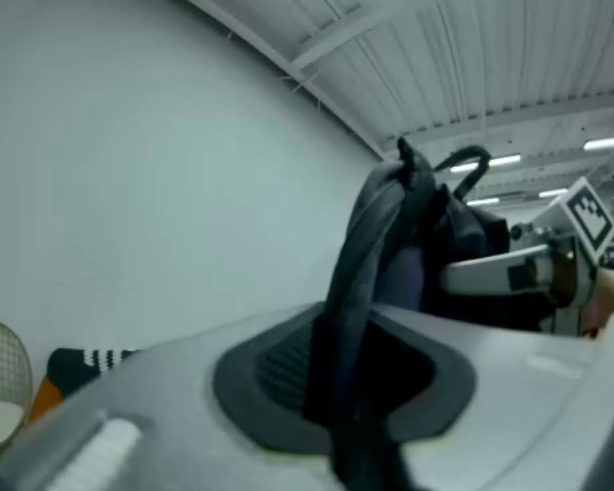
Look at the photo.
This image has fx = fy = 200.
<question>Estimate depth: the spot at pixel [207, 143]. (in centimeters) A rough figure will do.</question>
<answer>120 centimeters</answer>
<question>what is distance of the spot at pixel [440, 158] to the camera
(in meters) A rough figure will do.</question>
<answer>3.16 meters</answer>
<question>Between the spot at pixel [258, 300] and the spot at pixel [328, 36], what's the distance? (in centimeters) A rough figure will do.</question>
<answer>213 centimeters</answer>
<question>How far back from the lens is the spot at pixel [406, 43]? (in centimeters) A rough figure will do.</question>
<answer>112 centimeters</answer>
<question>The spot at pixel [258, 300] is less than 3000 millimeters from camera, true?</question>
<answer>Yes</answer>
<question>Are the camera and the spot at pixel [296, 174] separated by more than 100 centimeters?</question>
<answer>Yes</answer>
